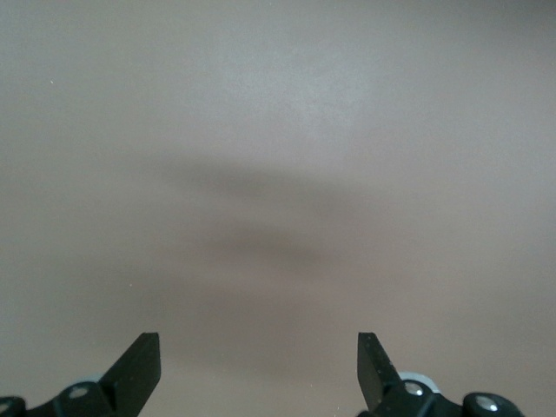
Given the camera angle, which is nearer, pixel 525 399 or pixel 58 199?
pixel 58 199

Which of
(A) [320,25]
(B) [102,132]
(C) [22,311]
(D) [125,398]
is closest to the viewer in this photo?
(D) [125,398]

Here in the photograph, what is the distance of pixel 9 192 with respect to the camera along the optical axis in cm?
45.2

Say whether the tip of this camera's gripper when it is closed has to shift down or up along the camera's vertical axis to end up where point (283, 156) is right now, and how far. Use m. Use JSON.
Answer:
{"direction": "up", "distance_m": 0.134}

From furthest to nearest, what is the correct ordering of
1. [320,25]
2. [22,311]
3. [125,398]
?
[22,311] > [320,25] > [125,398]

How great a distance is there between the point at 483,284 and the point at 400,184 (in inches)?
7.61

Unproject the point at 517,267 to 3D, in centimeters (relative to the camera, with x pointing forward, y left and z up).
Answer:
(46.7, -33.1, -7.7)

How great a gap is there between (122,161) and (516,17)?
51.4 centimetres

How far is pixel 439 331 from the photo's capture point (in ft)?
1.613

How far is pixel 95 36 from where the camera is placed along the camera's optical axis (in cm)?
40.5

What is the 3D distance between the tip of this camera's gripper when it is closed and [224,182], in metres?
0.305

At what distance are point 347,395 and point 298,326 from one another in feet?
0.472

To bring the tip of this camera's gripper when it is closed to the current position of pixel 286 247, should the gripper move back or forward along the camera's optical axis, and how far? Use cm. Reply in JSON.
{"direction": "forward", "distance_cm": 30.0}

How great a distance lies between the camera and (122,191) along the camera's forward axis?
1.474ft

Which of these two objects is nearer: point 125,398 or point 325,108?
point 125,398

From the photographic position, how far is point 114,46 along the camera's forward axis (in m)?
0.407

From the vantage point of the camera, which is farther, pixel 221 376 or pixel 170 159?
pixel 221 376

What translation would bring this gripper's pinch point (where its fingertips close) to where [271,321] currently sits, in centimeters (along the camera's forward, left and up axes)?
(32.7, 0.3, -9.8)

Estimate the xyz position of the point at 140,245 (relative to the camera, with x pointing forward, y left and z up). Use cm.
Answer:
(46.6, 19.5, -4.6)

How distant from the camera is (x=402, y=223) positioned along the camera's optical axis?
0.455 m

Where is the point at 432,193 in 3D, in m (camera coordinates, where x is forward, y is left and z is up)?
(0.444, -0.201, 0.025)

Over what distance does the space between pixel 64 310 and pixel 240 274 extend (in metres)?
0.269

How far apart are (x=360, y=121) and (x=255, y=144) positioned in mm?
135

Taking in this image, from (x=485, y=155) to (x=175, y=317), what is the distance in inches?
18.88

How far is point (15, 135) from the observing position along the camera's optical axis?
0.434 m

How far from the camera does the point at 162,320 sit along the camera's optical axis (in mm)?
493

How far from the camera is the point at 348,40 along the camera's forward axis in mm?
402
